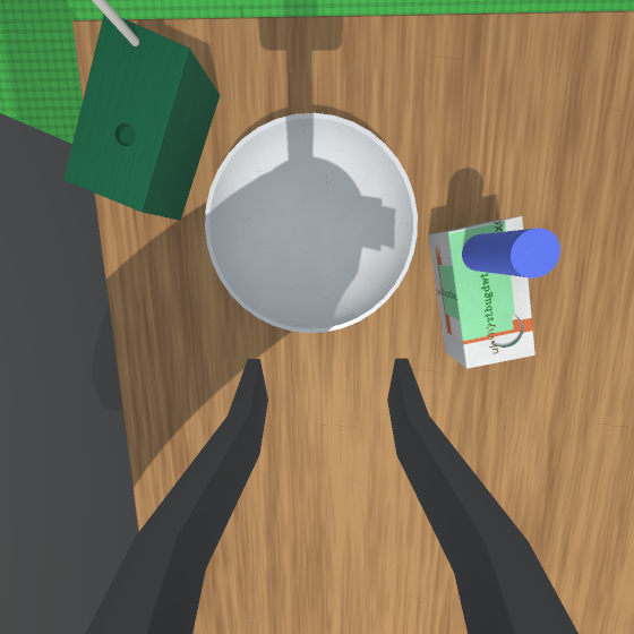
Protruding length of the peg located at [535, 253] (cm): 5.8
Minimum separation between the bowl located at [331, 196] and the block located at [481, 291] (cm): 1.8
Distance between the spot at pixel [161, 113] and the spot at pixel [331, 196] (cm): 11.8
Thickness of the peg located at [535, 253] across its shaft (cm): 2.4
